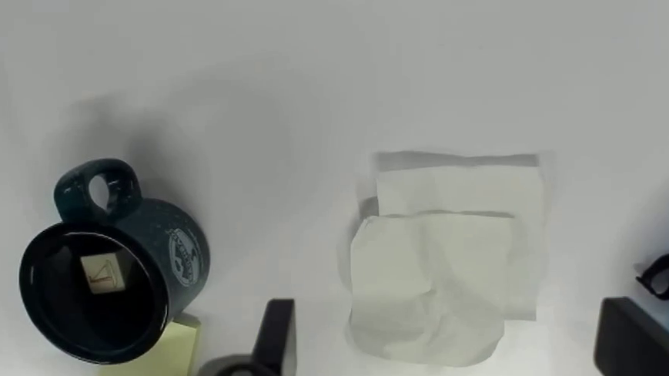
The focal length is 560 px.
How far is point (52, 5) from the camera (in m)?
0.415
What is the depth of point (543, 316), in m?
0.438
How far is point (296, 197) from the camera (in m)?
0.437
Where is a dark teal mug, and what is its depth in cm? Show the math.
Position in the image: (115, 264)
Endpoints: (46, 336), (159, 200)
Span in the image = √((159 − 46)² + (336 − 200)²) = 177 px
True span ≈ 12.4 cm
Depth = focal length × true span ÷ span in the image = 560 × 12.4 ÷ 177 = 39.2 cm
